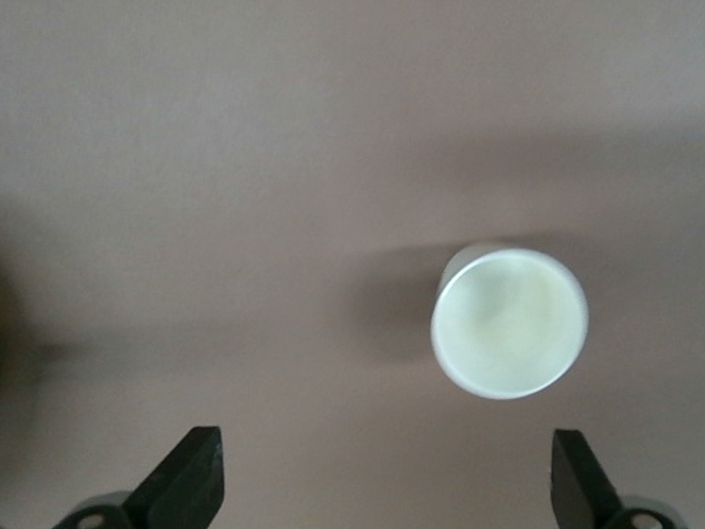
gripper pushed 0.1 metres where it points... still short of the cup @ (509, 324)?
yes

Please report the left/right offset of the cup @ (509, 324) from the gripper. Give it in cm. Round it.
7 right

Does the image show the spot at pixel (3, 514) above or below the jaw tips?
below

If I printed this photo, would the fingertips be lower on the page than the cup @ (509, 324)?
yes

